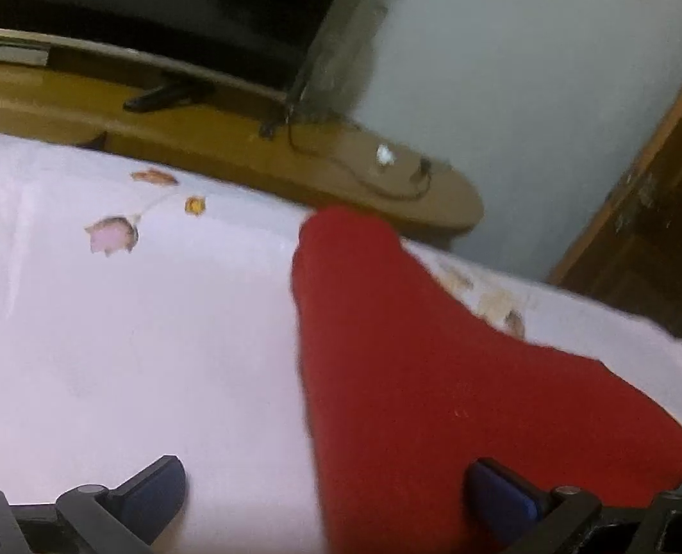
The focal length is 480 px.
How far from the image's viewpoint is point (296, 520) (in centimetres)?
15.1

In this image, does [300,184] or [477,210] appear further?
[477,210]

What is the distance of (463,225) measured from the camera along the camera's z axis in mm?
823

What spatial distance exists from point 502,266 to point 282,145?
88.6cm

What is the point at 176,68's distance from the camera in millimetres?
653

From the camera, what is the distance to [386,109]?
1029mm

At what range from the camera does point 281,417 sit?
0.19m

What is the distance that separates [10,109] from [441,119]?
881mm

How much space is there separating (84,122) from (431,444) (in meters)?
0.57

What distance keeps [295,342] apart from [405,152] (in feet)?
2.77

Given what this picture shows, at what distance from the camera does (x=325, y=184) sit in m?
0.66

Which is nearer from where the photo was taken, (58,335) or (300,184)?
(58,335)

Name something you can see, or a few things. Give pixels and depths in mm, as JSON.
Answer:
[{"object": "wooden TV bench", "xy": [200, 130], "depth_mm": 629}, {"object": "pale pink flowered bedsheet", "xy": [8, 354], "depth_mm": 145}, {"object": "small red garment", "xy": [431, 380], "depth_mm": 162}]

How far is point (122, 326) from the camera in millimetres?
186

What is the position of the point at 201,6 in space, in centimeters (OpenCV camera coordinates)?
(-19.5, -40.0, 60.0)

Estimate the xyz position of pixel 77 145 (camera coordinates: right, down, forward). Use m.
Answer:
(-0.304, -0.164, 0.492)

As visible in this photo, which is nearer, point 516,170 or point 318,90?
point 318,90

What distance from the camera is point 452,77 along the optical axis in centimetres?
100.7
